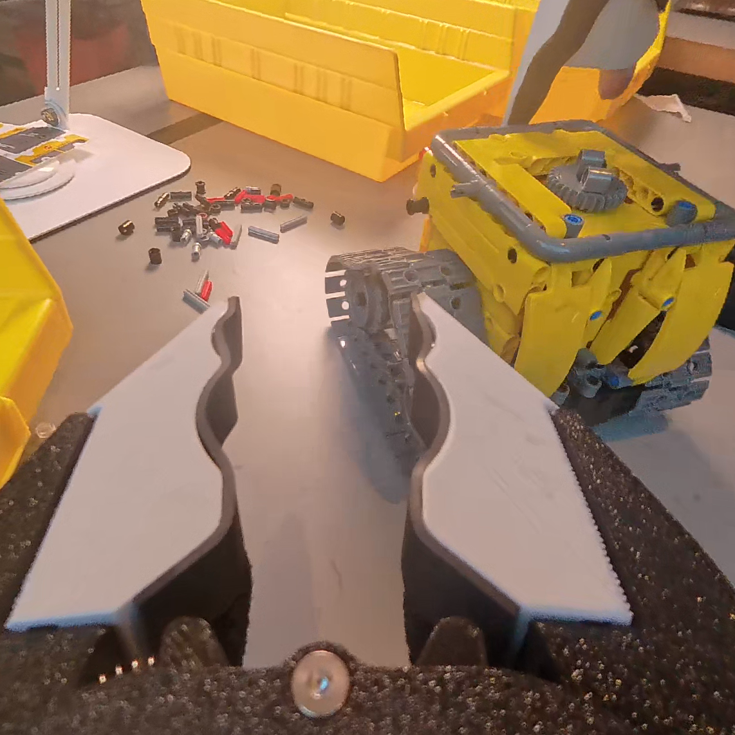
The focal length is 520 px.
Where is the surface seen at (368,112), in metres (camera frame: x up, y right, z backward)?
(0.194, 0.000, -0.391)

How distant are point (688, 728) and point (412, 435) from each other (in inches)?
7.60

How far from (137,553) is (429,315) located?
0.081 metres

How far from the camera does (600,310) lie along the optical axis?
193 millimetres

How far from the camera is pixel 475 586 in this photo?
0.068 m

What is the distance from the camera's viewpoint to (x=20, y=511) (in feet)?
0.236

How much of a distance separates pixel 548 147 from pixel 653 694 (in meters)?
0.206

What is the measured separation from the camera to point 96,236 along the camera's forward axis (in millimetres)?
338

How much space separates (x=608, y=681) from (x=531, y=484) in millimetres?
28

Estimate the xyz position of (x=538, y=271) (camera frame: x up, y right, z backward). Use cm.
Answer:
(3.2, 5.7, -17.7)

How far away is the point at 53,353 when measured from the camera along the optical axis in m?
0.220

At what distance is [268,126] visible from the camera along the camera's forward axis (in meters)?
0.461

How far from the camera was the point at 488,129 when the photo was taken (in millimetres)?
224

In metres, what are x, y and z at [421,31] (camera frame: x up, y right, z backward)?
(0.344, 0.054, -0.528)

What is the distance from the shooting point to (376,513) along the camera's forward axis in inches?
8.75

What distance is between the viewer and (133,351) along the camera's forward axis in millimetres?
270

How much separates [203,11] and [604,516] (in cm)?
49.7
